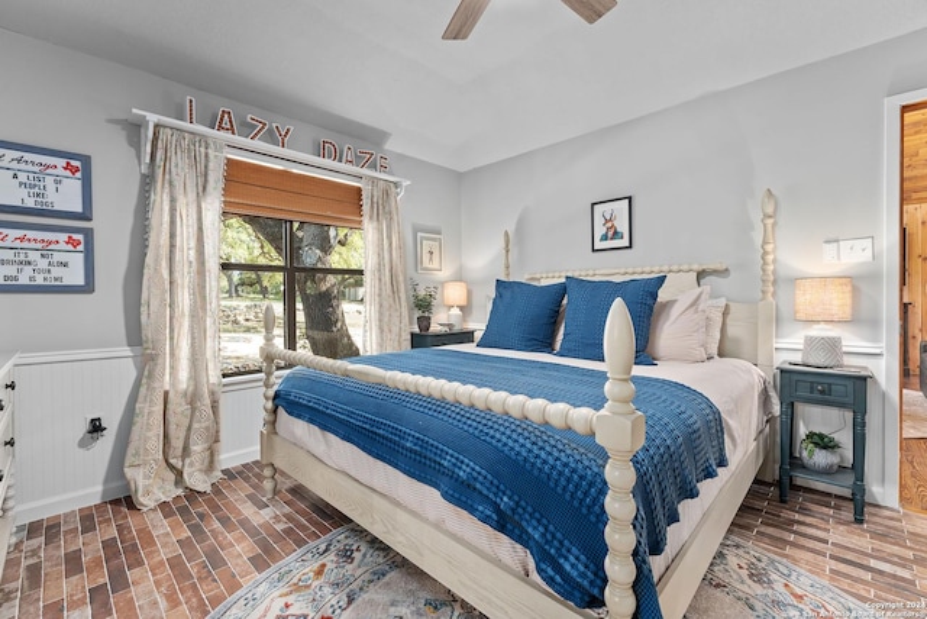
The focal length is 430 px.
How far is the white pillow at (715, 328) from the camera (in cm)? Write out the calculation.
Edges: (718, 297), (708, 359)
Real span ≈ 38.3 cm
Span in pixels = √((718 - 708)² + (359 - 297)²) = 63 px
Distance from the camera = focal length × real span / span in pixels = 430 × 38.3 / 63 = 261.4 cm
